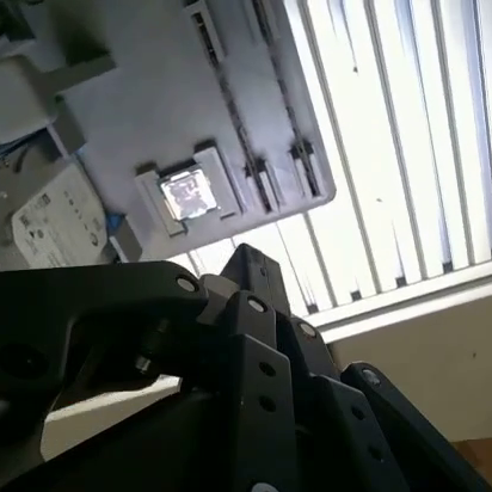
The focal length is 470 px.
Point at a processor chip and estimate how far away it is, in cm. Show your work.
Pixel: (185, 190)
Opposite edges: (179, 172), (197, 216)
Apparent size = sqrt((197 - 179)**2 + (216 - 172)**2) = 48 px
Physical size ~ 3.5 cm
Distance = focal length * physical size / apparent size = 470 * 3.5 / 48 = 34.3 cm
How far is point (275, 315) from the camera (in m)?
0.119
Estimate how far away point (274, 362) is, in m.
0.094
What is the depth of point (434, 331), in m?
0.500
